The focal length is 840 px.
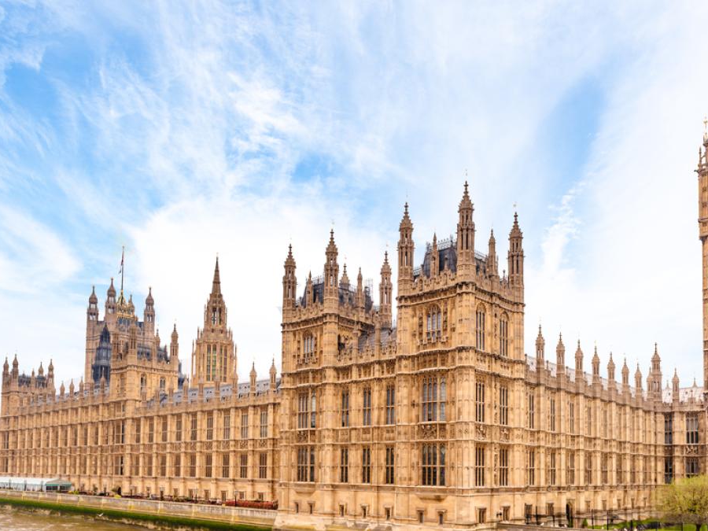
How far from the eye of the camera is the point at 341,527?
71273 millimetres

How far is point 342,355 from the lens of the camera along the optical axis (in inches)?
2976

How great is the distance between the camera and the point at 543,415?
74425 mm

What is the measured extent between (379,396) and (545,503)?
58.1ft

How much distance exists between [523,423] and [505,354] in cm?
615

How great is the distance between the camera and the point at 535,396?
74873 millimetres

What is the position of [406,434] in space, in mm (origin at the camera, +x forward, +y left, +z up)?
(68001, -4251, -13743)

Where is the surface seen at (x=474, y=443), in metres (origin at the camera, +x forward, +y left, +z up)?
(64.30, -9.29, -13.68)

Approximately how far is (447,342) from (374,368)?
8523 millimetres

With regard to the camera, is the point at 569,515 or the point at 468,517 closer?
the point at 468,517

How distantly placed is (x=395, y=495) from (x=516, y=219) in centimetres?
2556

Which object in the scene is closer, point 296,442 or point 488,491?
point 488,491

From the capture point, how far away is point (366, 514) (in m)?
70.6

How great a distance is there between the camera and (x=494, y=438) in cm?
6714

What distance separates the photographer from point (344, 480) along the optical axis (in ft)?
242

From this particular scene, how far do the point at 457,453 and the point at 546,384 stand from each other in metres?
15.3

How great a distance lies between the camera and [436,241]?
69650 mm

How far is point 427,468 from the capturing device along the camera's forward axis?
66.4m

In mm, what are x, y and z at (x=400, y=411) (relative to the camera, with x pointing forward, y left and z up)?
(68633, -3839, -11935)

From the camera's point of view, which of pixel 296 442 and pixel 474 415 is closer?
pixel 474 415

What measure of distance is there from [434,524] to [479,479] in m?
4.88
